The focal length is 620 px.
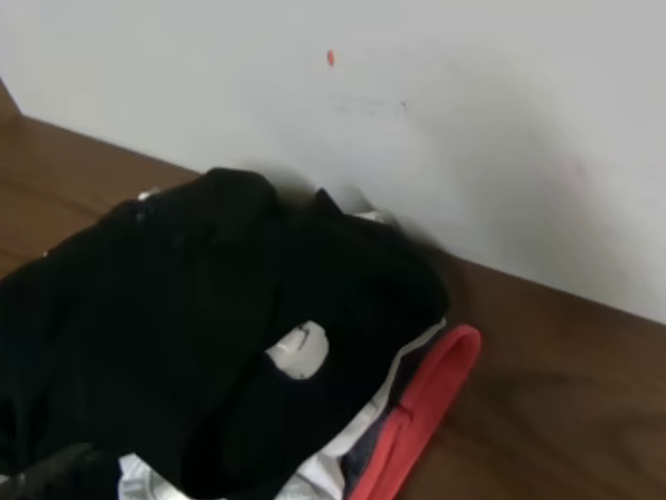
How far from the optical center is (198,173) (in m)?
0.583

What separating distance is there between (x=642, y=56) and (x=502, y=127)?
0.322 ft

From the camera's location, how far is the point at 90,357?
0.985 feet

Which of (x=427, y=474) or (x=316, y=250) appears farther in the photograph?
(x=427, y=474)

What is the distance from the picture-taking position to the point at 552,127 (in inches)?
14.64

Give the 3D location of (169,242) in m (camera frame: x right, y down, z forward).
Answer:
(-0.087, -0.004, 0.351)

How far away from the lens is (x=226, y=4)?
41.9 cm

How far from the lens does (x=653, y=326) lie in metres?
0.459

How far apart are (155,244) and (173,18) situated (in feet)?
0.617

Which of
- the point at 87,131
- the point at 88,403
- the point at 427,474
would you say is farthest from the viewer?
the point at 87,131

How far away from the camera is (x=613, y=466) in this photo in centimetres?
40.1

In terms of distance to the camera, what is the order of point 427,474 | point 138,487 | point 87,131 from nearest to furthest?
point 138,487 → point 427,474 → point 87,131

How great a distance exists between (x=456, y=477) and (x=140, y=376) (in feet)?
0.746

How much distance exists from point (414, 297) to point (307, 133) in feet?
0.621

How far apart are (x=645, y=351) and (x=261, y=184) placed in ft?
1.015

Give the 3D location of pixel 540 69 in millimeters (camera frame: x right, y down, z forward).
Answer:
(120, -104, 346)

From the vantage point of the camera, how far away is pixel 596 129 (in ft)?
1.171

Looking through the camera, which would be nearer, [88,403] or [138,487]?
[88,403]

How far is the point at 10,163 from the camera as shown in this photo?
60.6cm

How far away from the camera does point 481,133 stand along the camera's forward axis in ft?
1.313

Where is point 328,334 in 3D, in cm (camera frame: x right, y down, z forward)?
(-0.1, 4.3, 32.1)

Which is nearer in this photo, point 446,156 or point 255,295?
point 255,295

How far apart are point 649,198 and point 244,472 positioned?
29.0 centimetres
